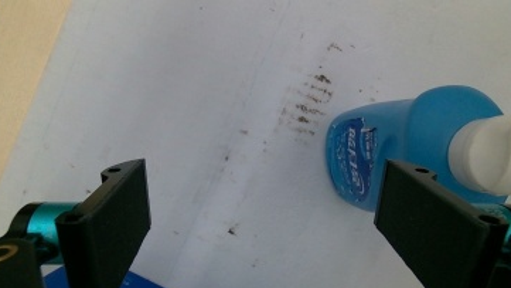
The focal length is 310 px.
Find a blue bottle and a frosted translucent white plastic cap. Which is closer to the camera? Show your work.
Blue bottle: pixel (399, 129), depth ≈ 16.2 cm
Frosted translucent white plastic cap: pixel (493, 144), depth ≈ 11.9 cm
Compare the depths: 11.9 < 16.2
Answer: frosted translucent white plastic cap
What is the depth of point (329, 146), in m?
0.298
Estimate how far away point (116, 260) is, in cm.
8.1
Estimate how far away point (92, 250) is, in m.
0.070
